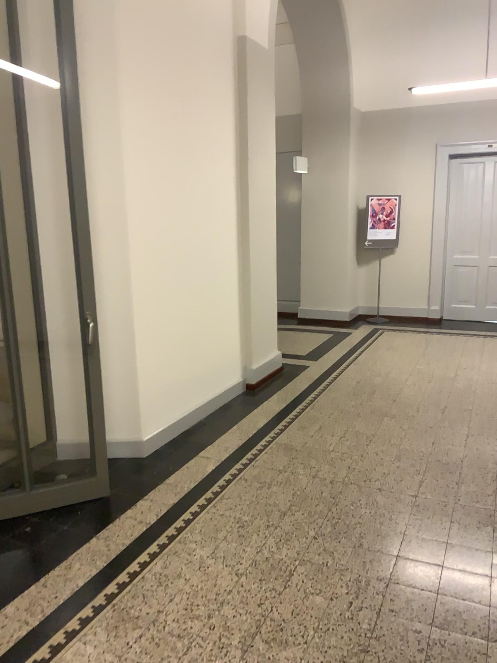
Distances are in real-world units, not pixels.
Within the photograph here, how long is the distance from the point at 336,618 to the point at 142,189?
2580 millimetres

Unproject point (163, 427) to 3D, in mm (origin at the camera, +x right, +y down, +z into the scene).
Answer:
(-595, 727, 3920)

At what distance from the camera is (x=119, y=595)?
231 cm

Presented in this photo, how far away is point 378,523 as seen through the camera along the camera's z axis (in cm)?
280

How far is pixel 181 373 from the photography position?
4094 mm

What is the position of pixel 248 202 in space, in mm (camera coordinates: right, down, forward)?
(9, -1073, 4879)

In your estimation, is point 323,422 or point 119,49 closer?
point 119,49

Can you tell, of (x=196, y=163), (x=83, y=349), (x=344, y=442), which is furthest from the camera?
(x=196, y=163)

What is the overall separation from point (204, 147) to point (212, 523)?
273 cm

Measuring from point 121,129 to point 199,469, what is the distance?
6.94 ft

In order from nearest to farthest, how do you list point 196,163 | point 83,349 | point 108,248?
point 83,349
point 108,248
point 196,163

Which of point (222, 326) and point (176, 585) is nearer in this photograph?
point (176, 585)

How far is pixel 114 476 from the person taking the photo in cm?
335

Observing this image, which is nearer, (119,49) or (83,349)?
(83,349)

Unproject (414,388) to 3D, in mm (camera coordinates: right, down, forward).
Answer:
(1466, 565, 4883)

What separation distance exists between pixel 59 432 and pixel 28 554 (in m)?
1.16

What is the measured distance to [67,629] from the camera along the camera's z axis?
83.7 inches

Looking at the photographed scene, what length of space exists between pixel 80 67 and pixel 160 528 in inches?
102

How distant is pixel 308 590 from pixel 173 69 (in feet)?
10.6

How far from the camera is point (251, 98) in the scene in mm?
4773

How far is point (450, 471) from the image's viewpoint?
10.9 feet

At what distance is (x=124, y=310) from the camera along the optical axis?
353 centimetres

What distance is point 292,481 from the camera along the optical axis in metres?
3.26
